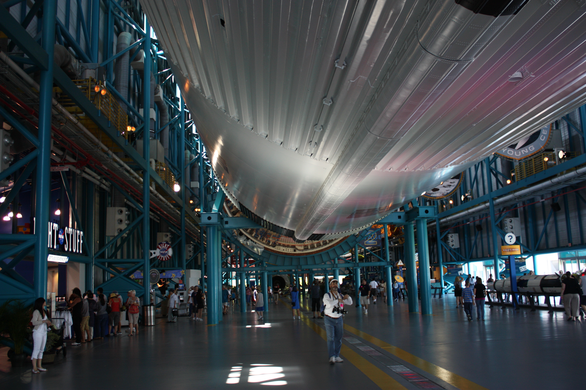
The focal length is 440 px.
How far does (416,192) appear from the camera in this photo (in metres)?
11.5

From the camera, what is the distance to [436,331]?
36.0 ft

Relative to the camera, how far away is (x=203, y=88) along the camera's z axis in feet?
30.9

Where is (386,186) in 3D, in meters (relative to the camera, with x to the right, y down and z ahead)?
(2.22, -0.20, 10.41)

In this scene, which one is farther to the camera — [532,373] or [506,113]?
[506,113]

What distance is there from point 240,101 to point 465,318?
35.1 ft

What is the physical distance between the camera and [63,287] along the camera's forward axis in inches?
724

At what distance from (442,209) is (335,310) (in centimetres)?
3733

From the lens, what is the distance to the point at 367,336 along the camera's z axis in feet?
34.8

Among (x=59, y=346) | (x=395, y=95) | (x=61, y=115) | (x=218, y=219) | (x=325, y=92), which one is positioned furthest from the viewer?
(x=218, y=219)

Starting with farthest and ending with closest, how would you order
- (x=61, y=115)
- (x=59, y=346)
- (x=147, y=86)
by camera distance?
(x=147, y=86) → (x=61, y=115) → (x=59, y=346)

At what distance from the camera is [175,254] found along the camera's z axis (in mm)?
36375

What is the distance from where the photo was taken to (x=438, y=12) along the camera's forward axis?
10.9ft

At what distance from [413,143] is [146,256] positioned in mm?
14642

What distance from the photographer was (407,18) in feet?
16.0

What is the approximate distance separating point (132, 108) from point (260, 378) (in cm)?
1694

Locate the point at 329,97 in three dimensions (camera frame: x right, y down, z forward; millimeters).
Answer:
(593, -1578, 7051)

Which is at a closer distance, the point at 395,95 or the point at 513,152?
the point at 395,95

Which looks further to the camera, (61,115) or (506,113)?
(61,115)

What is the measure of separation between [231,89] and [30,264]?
15.1 meters

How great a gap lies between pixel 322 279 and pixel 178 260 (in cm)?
4134

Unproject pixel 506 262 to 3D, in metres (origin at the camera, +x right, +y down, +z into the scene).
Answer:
(14.44, 4.60, 29.61)

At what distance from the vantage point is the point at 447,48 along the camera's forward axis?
11.9 ft
